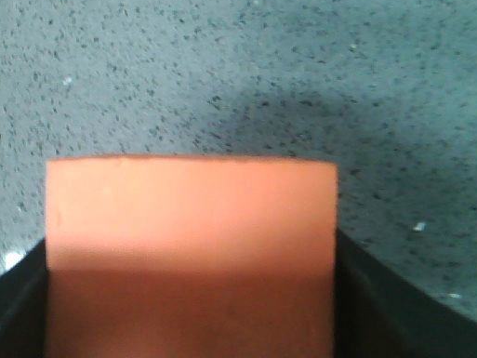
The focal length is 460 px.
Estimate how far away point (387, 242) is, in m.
0.206
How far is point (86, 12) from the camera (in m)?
0.238
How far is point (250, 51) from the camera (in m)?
0.225
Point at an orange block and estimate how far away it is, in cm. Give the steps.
Pixel: (183, 256)
Edge pixels: (47, 256), (334, 256)
Apparent size = 334 - 47 = 287 px
Real size: about 5.7 cm
Depth = focal length * real size / apparent size = 460 * 5.7 / 287 = 9.1 cm
